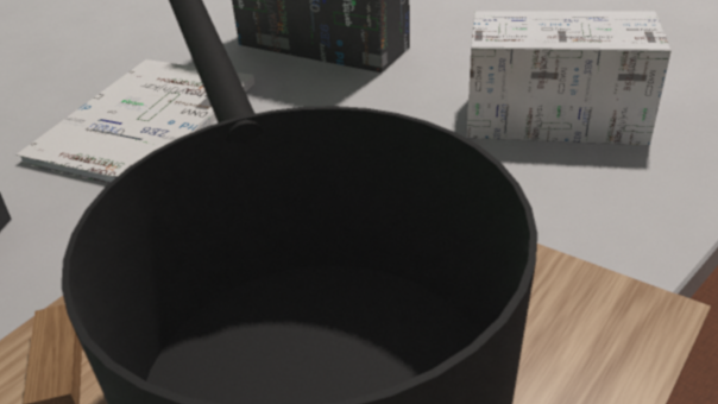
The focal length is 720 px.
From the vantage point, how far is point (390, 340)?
398mm

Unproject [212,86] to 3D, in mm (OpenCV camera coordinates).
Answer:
(-84, -67, 406)

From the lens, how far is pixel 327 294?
1.409 feet

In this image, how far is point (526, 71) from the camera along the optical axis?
52.6 centimetres

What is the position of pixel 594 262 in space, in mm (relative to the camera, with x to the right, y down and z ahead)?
(144, 37, 449)

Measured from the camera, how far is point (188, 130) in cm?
58.4

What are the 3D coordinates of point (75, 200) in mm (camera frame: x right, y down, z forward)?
(-214, -1, 528)

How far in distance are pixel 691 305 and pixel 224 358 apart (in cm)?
26.3

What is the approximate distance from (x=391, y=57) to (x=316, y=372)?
372 mm

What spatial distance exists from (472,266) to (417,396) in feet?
0.501

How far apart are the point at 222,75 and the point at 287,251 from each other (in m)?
0.113

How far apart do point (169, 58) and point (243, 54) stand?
0.250 feet

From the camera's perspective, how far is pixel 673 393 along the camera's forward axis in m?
1.427

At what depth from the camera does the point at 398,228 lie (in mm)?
417

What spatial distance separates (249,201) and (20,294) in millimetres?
169

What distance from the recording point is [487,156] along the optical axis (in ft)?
1.116

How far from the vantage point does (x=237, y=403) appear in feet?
1.208

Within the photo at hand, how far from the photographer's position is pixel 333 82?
656 millimetres
